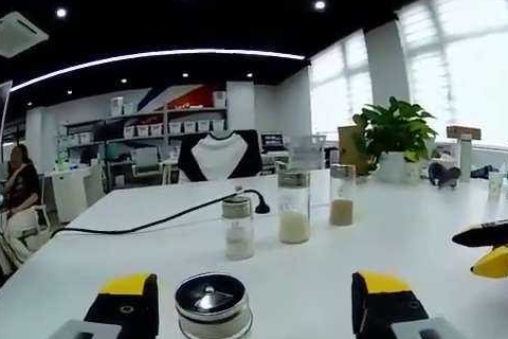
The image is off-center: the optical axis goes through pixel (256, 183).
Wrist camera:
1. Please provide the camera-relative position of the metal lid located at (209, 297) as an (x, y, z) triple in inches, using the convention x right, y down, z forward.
(-1.1, 2.6, 4.4)
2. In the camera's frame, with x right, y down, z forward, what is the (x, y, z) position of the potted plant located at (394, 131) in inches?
(21.9, -7.4, 30.1)
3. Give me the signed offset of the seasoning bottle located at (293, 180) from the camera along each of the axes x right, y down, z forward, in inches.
(2.3, 0.1, 13.7)
